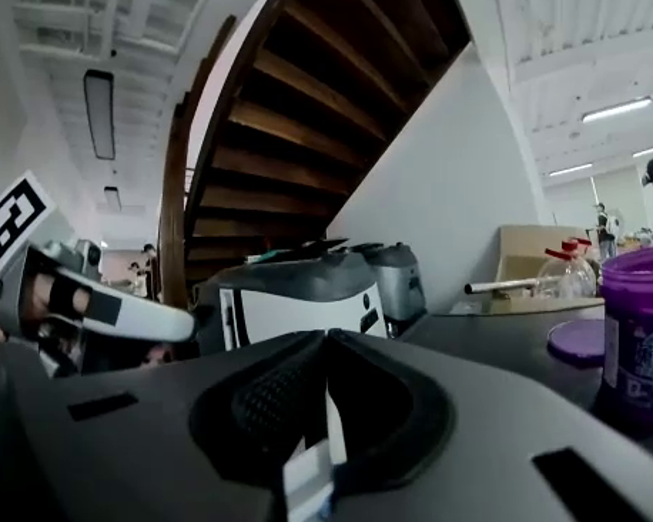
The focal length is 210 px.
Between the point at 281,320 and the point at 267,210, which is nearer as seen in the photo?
the point at 281,320

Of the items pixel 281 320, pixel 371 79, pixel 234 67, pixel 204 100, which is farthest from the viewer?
pixel 204 100

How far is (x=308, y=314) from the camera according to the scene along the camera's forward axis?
1.826 feet

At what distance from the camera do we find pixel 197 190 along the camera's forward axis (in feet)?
3.664

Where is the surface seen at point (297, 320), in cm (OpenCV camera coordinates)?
(-7.5, 15.5, 56.1)

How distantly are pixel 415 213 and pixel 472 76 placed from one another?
1161mm

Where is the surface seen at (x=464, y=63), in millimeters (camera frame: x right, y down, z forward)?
(1063, -1454, 1053)

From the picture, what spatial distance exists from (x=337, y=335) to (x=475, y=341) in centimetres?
46.6

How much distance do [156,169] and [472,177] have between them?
3856 mm

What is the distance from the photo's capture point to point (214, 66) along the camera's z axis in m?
0.936

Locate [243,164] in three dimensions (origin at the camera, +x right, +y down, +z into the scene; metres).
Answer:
(-0.496, -0.556, 1.142)

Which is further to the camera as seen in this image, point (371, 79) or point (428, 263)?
point (428, 263)

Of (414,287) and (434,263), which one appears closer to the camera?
(414,287)

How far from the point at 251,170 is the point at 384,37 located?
3.647ft

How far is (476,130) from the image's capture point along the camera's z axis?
114.5cm

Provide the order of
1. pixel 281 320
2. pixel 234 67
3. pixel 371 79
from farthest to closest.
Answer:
pixel 371 79, pixel 234 67, pixel 281 320

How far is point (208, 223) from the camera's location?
4.659ft

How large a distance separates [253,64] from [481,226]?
1.607 meters

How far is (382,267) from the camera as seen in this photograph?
1.160m

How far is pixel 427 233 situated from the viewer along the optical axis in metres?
1.493

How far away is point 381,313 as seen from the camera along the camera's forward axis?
819mm

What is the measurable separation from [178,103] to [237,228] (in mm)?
1147

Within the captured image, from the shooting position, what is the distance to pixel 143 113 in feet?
4.766
